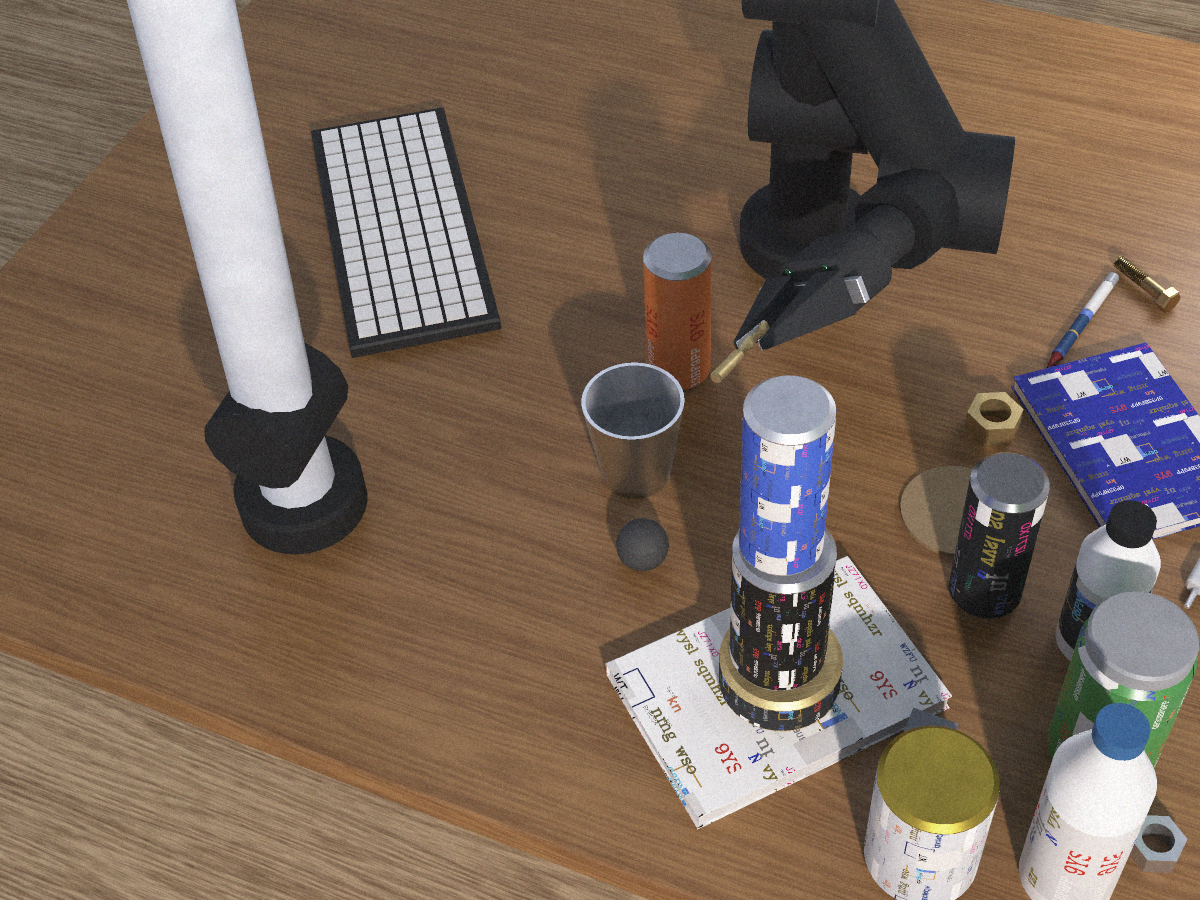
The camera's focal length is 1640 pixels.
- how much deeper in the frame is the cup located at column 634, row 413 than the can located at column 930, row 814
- The cup located at column 634, row 413 is farther by 0.31 m.
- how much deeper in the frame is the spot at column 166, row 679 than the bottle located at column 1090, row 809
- The spot at column 166, row 679 is farther by 0.25 m.
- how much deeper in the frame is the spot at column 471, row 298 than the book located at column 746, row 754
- The spot at column 471, row 298 is farther by 0.30 m.
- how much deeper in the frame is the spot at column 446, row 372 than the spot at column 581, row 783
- The spot at column 446, row 372 is farther by 0.26 m.
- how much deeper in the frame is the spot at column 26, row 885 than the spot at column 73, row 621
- The spot at column 26, row 885 is farther by 0.69 m.
